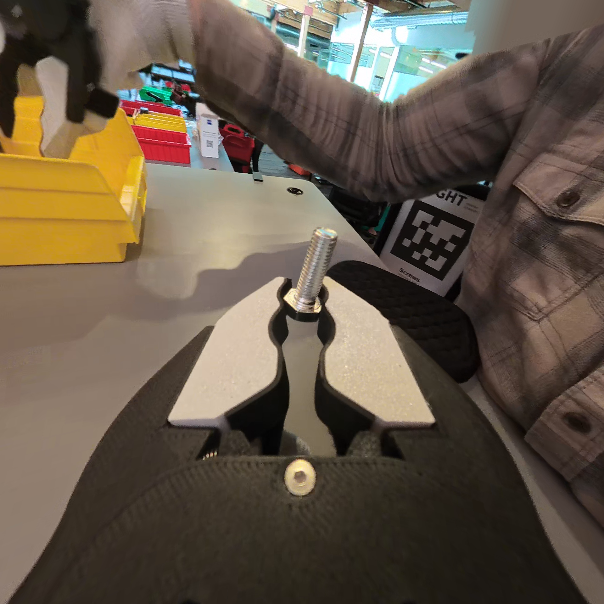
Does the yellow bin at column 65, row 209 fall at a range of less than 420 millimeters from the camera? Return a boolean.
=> true
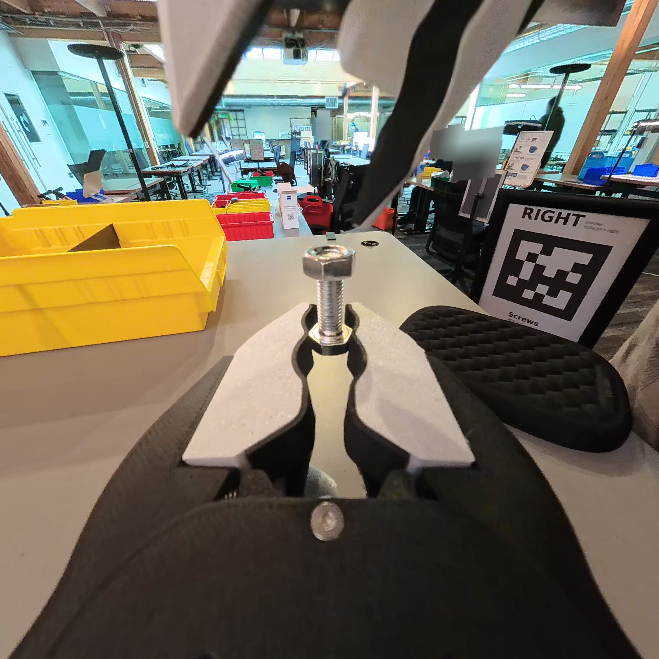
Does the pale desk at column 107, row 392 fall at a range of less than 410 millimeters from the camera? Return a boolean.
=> true
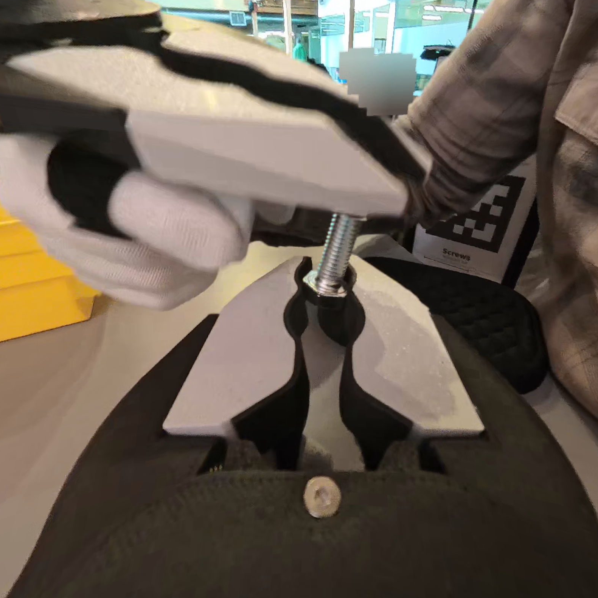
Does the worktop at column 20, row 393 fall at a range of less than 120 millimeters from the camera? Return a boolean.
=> false
